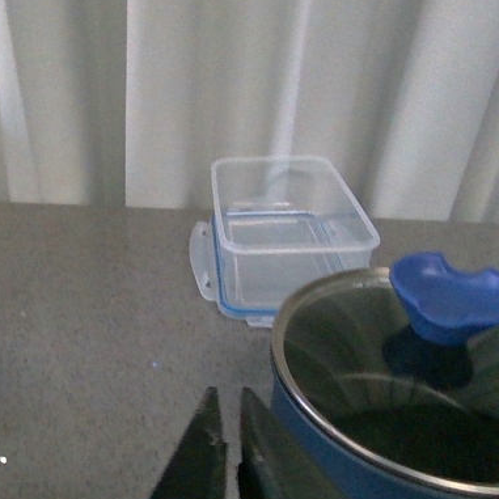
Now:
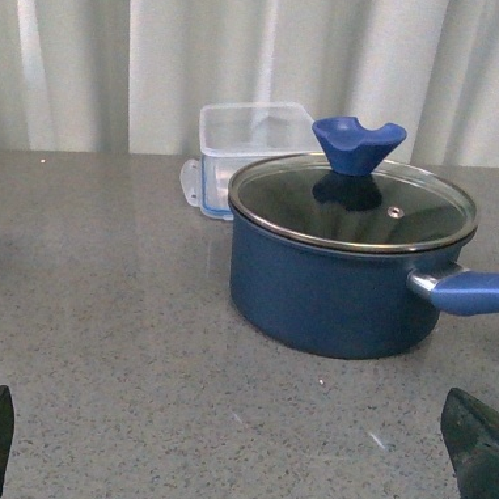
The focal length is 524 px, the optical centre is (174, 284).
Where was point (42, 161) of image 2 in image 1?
[25, 221]
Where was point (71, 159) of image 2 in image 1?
[58, 216]
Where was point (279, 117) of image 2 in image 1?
[301, 170]
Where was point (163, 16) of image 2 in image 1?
[166, 54]
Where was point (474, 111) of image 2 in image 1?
out of view
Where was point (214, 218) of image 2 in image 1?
[234, 319]
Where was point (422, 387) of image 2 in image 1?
out of view
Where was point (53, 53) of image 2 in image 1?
[34, 95]
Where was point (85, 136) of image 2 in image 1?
[74, 186]
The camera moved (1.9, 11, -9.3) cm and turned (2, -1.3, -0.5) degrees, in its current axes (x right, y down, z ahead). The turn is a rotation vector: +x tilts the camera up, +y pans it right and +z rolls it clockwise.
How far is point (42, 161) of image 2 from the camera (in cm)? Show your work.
Same point in image 1: (25, 221)
Lens distortion: small
Corrected for the turn = (25, 221) rotated by (-2, 1.3, 0.5) degrees = (39, 239)
Disparity in y = 239 - 161 = 78 px
Pixels from centre = 239 - 284 = -45 px
Depth = (focal length × move down - pixels from centre × move ahead) / disparity = (524 × 11 - (-45) × (-9.3)) / 78 = (5764 - 418.5) / 78 = 5345.5 / 78 = 68.5 cm
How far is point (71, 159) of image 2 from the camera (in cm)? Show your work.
Same point in image 1: (58, 216)
Lens distortion: small
Corrected for the turn = (58, 216) rotated by (-2, 1.3, 0.5) degrees = (71, 234)
Disparity in y = 234 - 159 = 75 px
Pixels from centre = 234 - 284 = -50 px
Depth = (focal length × move down - pixels from centre × move ahead) / disparity = (524 × 11 - (-50) × (-9.3)) / 75 = (5764 - 465) / 75 = 5299 / 75 = 70.7 cm
